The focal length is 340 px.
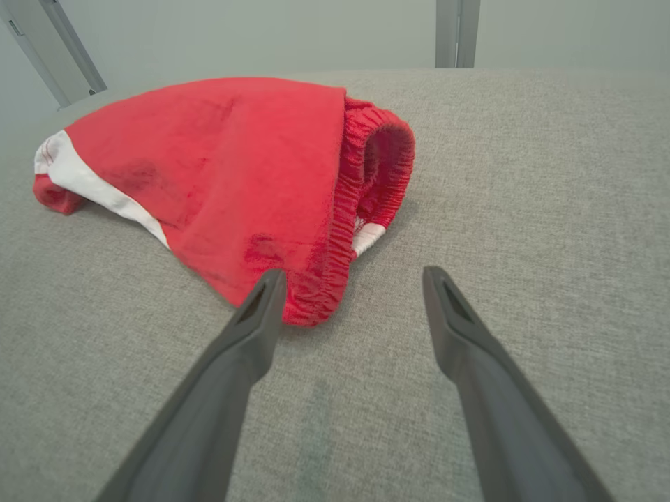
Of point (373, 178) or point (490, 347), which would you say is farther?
point (373, 178)

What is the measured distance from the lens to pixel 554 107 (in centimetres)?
25.2

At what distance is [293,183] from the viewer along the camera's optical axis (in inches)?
5.73

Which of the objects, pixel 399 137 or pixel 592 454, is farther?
pixel 399 137

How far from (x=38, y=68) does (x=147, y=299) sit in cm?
110.0

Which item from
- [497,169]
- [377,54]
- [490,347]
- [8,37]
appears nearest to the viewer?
[490,347]

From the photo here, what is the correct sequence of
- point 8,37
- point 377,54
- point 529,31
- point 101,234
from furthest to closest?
point 8,37, point 377,54, point 529,31, point 101,234

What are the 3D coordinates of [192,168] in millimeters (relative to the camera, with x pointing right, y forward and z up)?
(-79, 193, 46)

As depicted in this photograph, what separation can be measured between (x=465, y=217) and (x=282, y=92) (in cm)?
11.7

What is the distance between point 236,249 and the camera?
0.15 meters

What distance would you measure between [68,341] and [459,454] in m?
0.20

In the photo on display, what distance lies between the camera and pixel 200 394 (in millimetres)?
67

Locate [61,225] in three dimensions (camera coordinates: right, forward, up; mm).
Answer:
(-206, 258, 19)

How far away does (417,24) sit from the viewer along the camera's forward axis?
615 millimetres

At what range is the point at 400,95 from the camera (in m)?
0.30

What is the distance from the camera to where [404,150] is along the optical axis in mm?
171

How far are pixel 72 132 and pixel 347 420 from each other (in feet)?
0.92

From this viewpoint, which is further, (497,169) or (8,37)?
(8,37)

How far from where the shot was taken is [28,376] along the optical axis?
18.0 cm

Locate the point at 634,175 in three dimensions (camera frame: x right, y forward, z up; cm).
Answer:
(17.0, 18.7, 4.3)

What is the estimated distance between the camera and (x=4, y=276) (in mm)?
236

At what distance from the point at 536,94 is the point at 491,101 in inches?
1.52

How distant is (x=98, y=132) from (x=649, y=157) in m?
0.36
